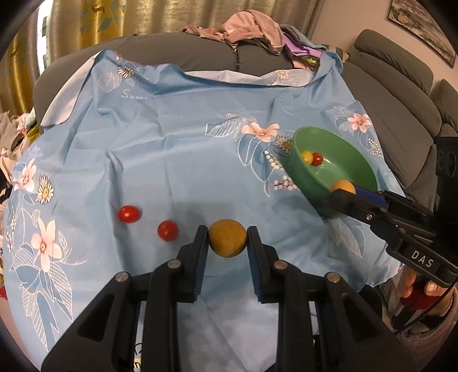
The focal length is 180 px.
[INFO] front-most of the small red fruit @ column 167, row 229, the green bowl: The small red fruit.
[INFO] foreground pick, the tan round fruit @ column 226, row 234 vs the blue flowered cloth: The tan round fruit.
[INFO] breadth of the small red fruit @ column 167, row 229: 3 centimetres.
